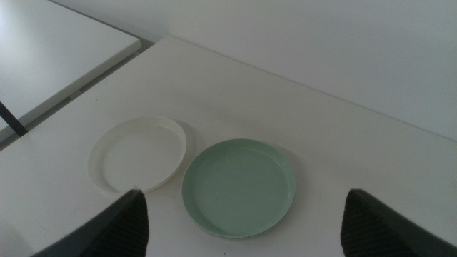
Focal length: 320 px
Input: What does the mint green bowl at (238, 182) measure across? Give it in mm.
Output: My estimate is 185 millimetres.
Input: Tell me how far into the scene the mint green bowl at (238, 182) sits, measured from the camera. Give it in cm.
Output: Roughly 54.8 centimetres from the viewpoint.
